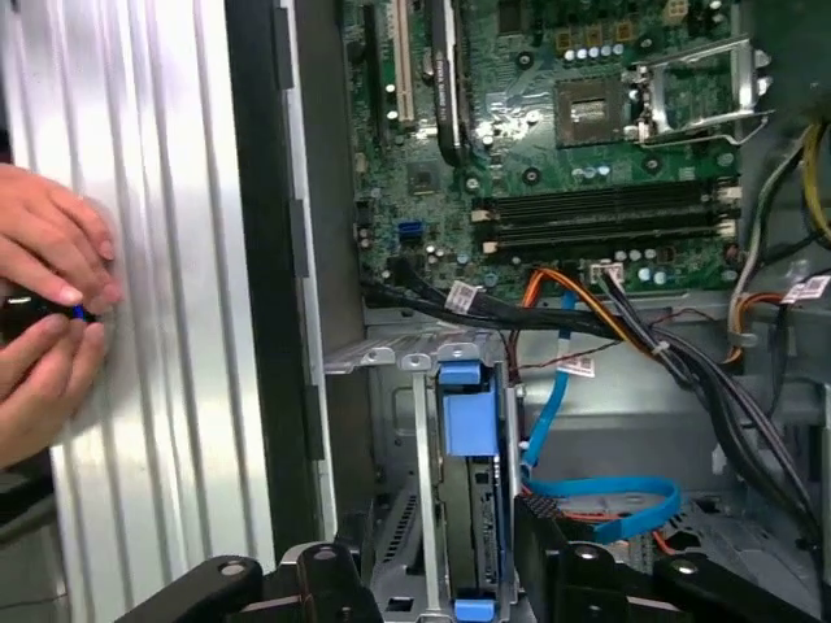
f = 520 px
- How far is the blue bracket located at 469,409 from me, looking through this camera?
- 21.6 cm.
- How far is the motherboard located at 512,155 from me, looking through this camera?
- 34.3 cm.
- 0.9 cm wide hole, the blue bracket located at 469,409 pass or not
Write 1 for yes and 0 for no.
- 0
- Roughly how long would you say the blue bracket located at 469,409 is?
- 4.1 cm.
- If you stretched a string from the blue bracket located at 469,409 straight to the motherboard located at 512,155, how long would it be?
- 19.8 cm.
